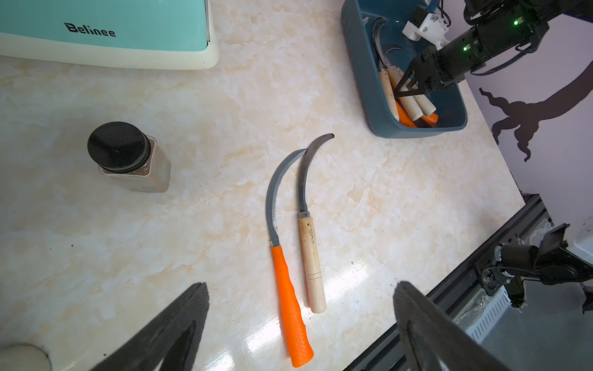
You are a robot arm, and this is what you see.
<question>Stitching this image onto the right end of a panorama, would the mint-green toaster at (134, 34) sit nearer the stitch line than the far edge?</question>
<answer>Yes.</answer>
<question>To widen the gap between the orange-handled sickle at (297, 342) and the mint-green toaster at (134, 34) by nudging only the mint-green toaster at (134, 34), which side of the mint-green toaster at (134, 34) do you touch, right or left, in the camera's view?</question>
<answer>Right.</answer>
